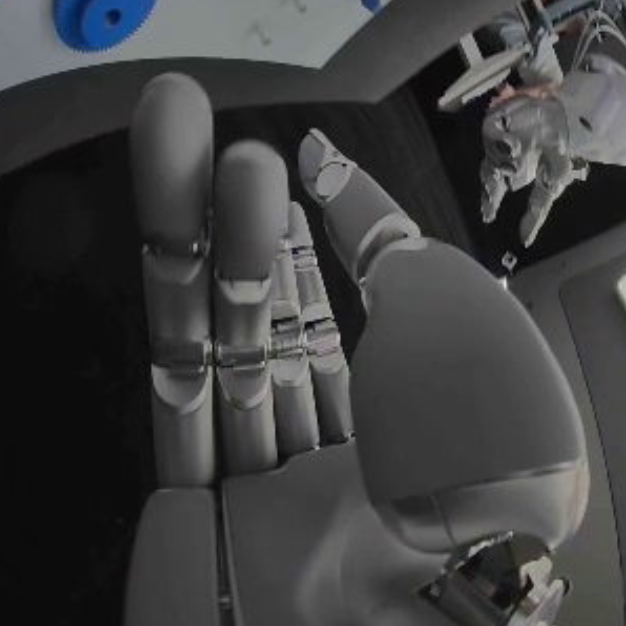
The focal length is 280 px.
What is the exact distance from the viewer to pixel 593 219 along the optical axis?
1842 millimetres

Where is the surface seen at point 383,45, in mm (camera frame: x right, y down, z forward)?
(103, -352, 368)

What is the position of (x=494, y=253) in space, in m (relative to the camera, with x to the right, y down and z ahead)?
(2.031, -0.516, 2.705)

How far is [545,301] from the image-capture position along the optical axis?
6.567ft

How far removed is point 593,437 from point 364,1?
189.6cm

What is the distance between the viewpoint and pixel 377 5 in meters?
0.212

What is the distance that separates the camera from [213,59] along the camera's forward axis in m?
0.218

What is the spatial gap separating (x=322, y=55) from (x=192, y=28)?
206 millimetres

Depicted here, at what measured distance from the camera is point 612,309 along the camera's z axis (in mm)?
1344

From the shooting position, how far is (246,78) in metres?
0.279

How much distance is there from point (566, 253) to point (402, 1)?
3145 mm

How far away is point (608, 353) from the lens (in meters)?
1.208

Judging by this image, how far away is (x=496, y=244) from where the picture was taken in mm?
2645

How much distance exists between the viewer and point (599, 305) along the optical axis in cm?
146.4

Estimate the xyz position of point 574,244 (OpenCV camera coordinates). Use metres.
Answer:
(2.721, -0.521, 2.088)

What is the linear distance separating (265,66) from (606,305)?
101.42 inches
